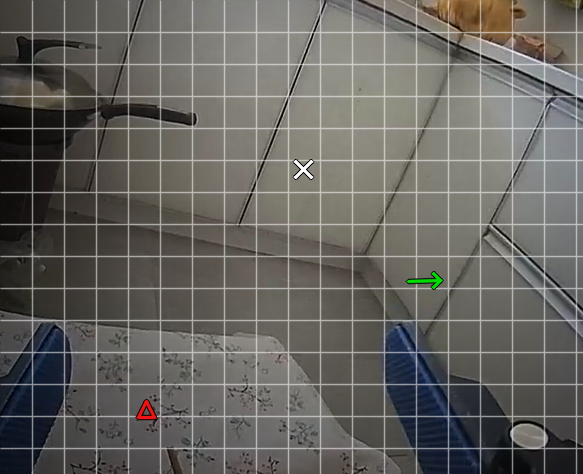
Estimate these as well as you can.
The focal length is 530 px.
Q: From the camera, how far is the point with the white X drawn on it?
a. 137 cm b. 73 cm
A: a
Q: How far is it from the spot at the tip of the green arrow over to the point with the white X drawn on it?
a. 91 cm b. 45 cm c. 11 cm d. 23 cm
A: b
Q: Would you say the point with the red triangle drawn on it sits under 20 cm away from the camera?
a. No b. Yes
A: a
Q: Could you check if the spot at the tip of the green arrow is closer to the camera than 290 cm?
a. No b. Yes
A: b
